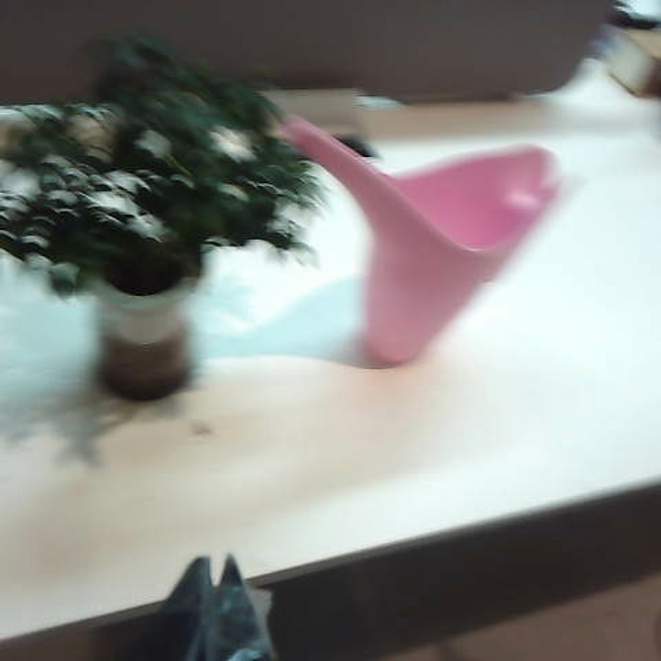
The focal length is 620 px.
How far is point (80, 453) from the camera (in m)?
0.562
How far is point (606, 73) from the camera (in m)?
1.254
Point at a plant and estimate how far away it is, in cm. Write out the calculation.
Location: (116, 186)
Edges: (24, 261), (270, 104)
Apparent size = √((270 - 24)² + (261 - 104)²) = 292 px
Physical size ≈ 19.6 cm
Depth = focal length · physical size / apparent size = 620 · 19.6 / 292 = 41.6 cm
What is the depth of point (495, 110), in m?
1.087
